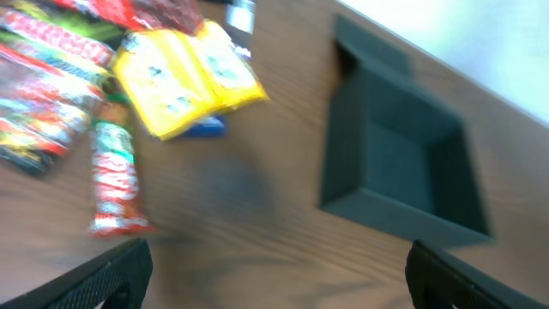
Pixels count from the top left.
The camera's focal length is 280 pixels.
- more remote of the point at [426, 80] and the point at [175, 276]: point at [426, 80]
